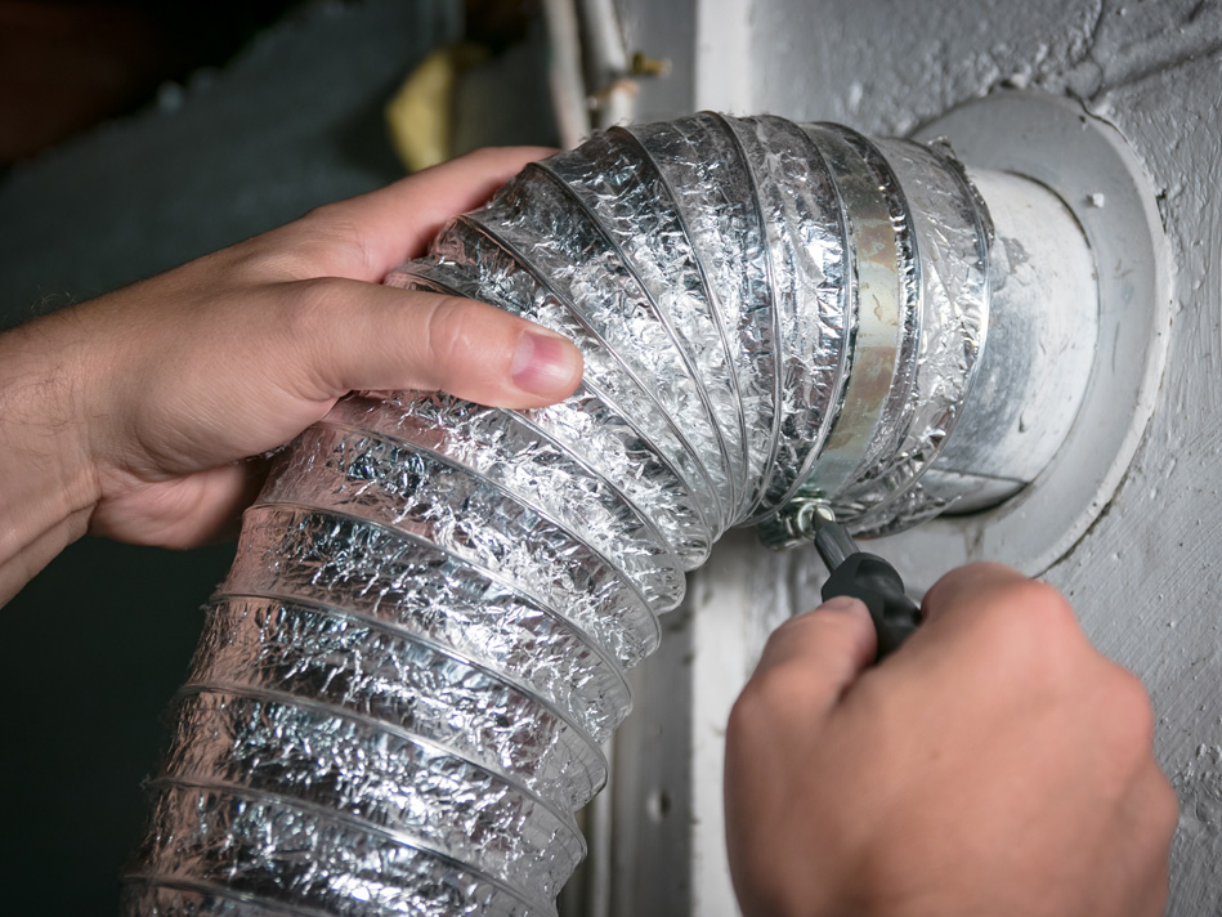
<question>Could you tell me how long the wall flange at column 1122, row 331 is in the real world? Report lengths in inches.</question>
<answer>5.7 inches</answer>
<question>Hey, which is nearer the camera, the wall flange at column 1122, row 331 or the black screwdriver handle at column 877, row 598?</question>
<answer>the black screwdriver handle</answer>
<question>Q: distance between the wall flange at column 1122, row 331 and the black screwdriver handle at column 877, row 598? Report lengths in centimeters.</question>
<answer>12.6 centimeters</answer>
